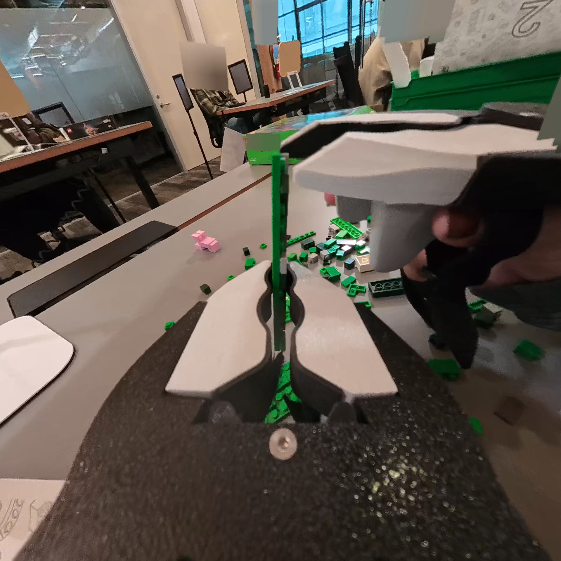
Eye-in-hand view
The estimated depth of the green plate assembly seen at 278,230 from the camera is 0.099m.
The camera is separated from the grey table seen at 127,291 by 0.313m.
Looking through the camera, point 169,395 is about 0.063m away.
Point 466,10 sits 0.310m from the camera.
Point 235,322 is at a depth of 0.086m.
